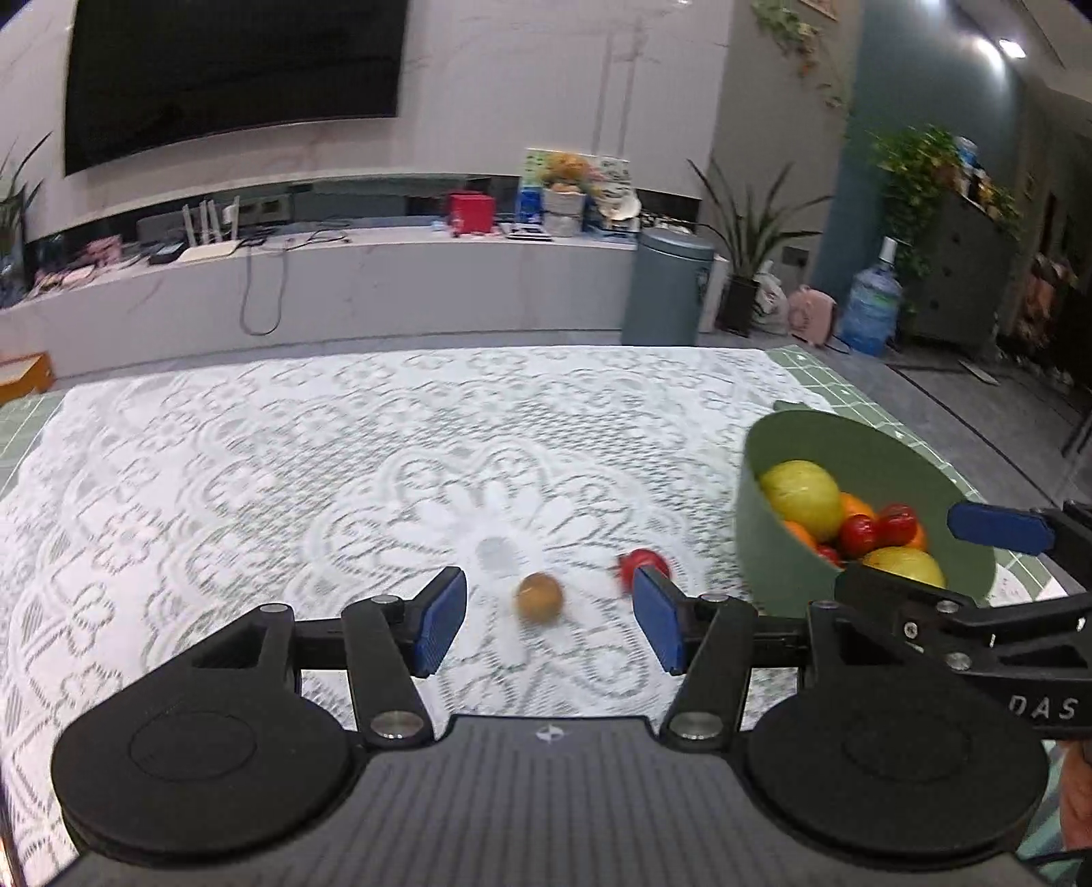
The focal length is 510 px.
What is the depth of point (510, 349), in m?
0.560
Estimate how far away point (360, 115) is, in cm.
122.5
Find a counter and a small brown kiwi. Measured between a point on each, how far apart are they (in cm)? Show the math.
Counter: pixel (239, 478), depth ≈ 33.5 cm
Small brown kiwi: pixel (540, 598), depth ≈ 26.4 cm
Offset in the image plane ≈ 23.6 cm
Depth offset = 33.5 − 26.4 = 7.1 cm
Straight-line distance = √(offset in the image plane² + depth offset²) = √(23.6² + 7.1²) = 24.6 cm
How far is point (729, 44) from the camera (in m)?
1.418
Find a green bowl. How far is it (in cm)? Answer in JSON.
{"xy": [772, 546], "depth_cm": 24.9}
